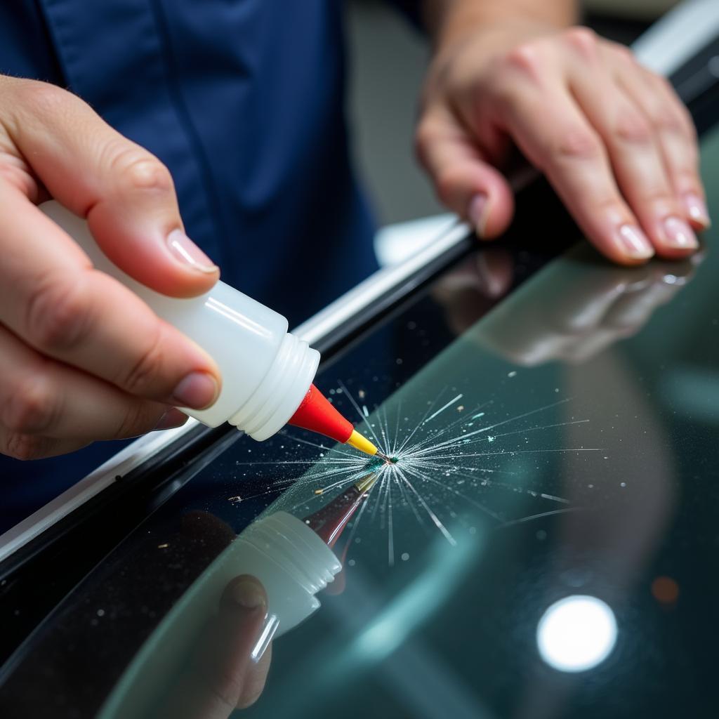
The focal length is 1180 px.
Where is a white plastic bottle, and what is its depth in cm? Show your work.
Location: (228, 340)
Endpoints: (51, 201), (299, 403)
Size in the image = √((299 − 51)² + (403 − 201)²) = 320 px
Real size ≈ 8.2 cm
Depth = focal length × real size ÷ size in the image = 1180 × 8.2 ÷ 320 = 30.2 cm
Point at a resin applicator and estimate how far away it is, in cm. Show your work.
Location: (330, 423)
Endpoints: (300, 404), (388, 460)
Size in the image = √((388 − 300)² + (460 − 404)²) = 104 px
Real size ≈ 2.8 cm
Depth = focal length × real size ÷ size in the image = 1180 × 2.8 ÷ 104 = 31.8 cm
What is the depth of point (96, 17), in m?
0.422
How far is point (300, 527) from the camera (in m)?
0.301
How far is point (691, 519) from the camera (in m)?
0.282
